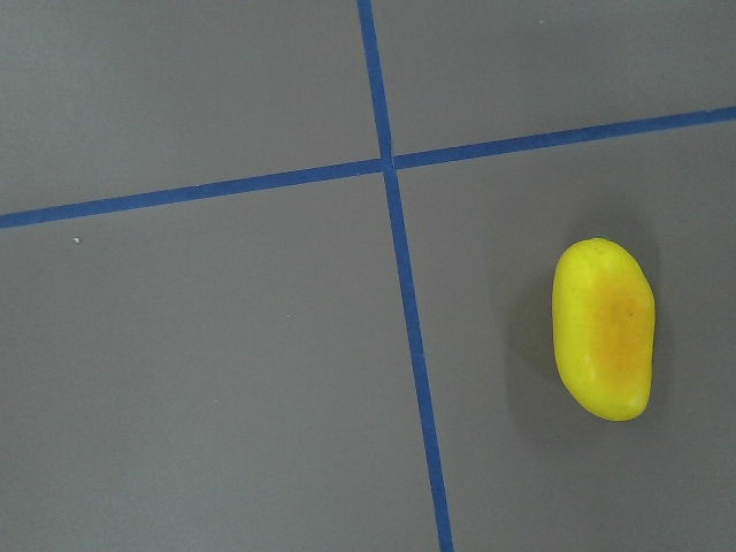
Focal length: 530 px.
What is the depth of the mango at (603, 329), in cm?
35.6
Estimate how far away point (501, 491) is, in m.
0.391
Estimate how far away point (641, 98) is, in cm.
37.5
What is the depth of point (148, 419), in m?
0.392
